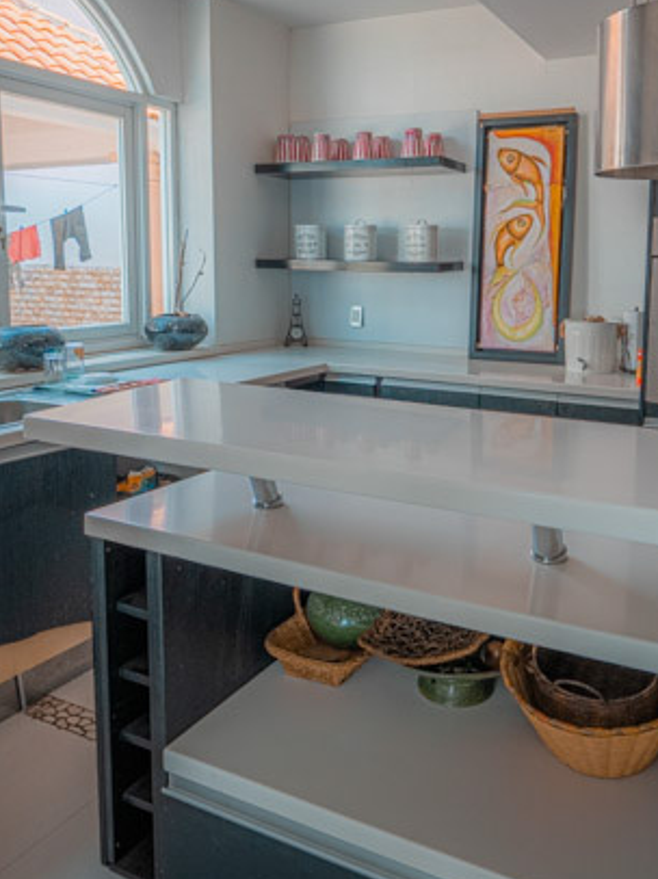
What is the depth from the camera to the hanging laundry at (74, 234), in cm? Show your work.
Edges: (74, 206), (82, 263)
Physical size across the view ≈ 24.9 cm
Size in the image = √((82 - 74)² + (263 - 206)²) = 58 px
Focal length ≈ 750 px
Depth = focal length · physical size / size in the image = 750 · 24.9 / 58 = 322.0 cm
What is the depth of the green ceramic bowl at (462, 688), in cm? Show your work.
Edges: (416, 684), (498, 684)
Physical size across the view ≈ 14.2 cm
Size in the image = 498 - 416 = 82 px
Depth = focal length · physical size / size in the image = 750 · 14.2 / 82 = 129.9 cm
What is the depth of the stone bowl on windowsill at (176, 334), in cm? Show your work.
Edges: (144, 331), (208, 331)
Physical size across the view ≈ 29.9 cm
Size in the image = 208 - 144 = 64 px
Depth = focal length · physical size / size in the image = 750 · 29.9 / 64 = 350.4 cm
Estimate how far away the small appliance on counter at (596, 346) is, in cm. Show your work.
Edges: (562, 346), (623, 346)
Physical size across the view ≈ 26.6 cm
Size in the image = 623 - 562 = 61 px
Depth = focal length · physical size / size in the image = 750 · 26.6 / 61 = 327.0 cm
